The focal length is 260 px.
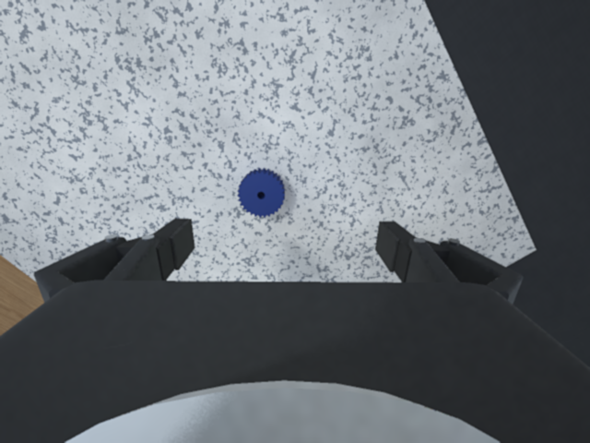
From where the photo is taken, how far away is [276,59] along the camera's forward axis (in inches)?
8.09

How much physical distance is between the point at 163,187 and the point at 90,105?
0.271 ft

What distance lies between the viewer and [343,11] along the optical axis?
7.71 inches

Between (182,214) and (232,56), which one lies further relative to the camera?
(182,214)

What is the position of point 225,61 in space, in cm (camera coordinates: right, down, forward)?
(-5.4, -12.5, 20.5)

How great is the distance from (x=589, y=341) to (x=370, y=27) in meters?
0.444

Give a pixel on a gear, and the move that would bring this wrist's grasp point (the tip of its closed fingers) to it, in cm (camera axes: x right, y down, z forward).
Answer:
(261, 185), offset (-2.3, -3.8, 7.5)

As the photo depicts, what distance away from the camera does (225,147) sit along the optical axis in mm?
227

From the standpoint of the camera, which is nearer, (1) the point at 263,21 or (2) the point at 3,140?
(1) the point at 263,21

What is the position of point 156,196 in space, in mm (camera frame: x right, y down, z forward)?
(-128, -23, 241)

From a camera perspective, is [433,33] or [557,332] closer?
[433,33]

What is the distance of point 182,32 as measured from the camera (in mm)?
197

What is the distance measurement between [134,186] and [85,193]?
0.045 metres

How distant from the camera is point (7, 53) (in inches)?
7.81

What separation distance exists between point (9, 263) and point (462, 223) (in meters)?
1.873

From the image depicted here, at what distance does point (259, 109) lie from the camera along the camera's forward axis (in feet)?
0.714

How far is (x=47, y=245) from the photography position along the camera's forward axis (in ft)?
0.834

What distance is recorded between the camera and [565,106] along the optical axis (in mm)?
225
